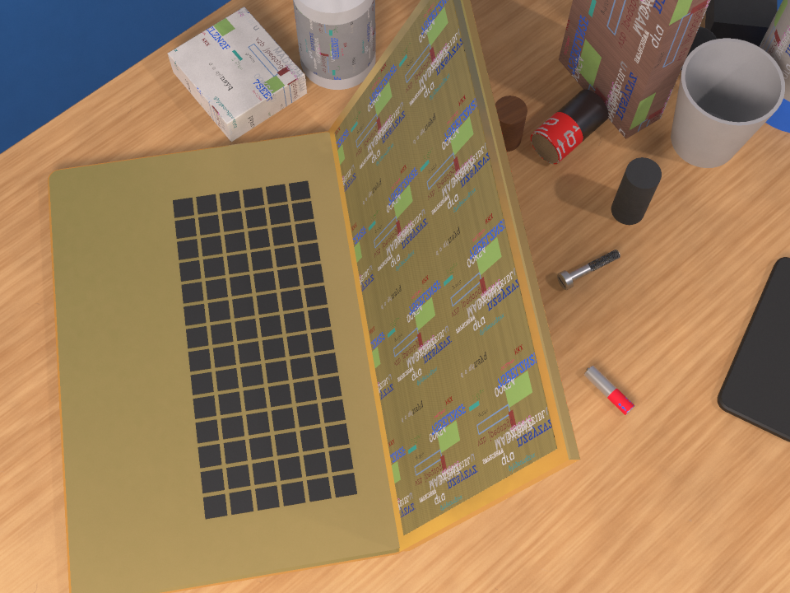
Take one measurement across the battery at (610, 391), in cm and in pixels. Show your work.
Physical size ≈ 4.5 cm
Edges: (586, 368), (630, 410)
Size in the image = √((630 - 586)² + (410 - 368)²) = 61 px
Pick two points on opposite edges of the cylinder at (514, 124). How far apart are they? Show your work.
Physical size ≈ 4.1 cm
Edges: (508, 95), (519, 142)
Size in the image = √((519 - 508)² + (142 - 95)²) = 48 px
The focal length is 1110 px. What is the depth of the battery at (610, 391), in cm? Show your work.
Distance from the camera = focal length · physical size / size in the image = 1110 · 4.5 / 61 = 81.9 cm
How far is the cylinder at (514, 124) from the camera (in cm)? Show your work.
Distance from the camera = focal length · physical size / size in the image = 1110 · 4.1 / 48 = 94.8 cm
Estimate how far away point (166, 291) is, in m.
0.870
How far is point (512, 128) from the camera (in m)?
0.902
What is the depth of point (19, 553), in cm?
80.2
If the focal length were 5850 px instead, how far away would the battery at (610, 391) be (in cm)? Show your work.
Distance from the camera = focal length · physical size / size in the image = 5850 · 4.5 / 61 = 431.6 cm
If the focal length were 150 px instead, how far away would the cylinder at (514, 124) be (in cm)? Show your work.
Distance from the camera = focal length · physical size / size in the image = 150 · 4.1 / 48 = 12.8 cm
